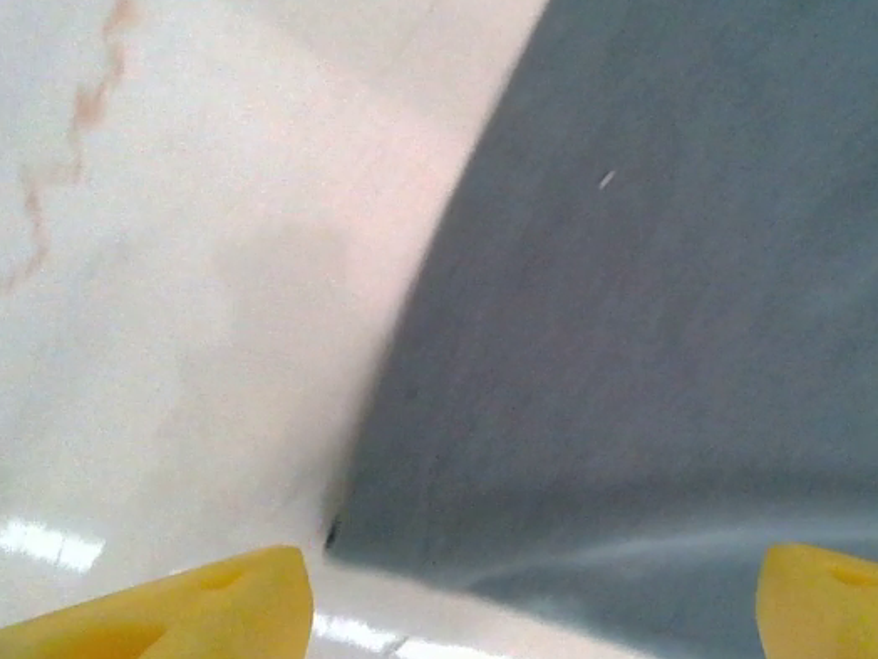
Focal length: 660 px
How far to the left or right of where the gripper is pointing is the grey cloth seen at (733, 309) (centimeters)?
Right by 6 centimeters.
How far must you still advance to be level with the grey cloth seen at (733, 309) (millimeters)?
Approx. 125 millimeters.
